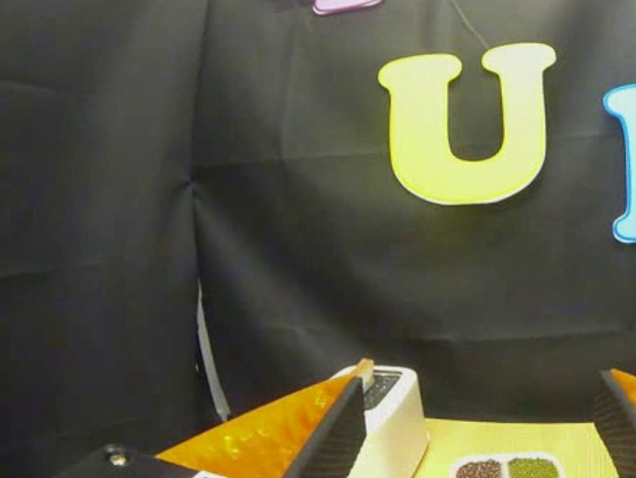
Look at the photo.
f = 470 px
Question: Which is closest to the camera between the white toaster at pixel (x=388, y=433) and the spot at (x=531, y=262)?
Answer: The white toaster at pixel (x=388, y=433), I think.

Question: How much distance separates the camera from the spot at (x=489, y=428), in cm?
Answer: That's 67 cm.

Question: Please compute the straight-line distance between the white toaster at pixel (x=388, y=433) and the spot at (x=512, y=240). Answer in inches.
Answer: It comes to 16 in.

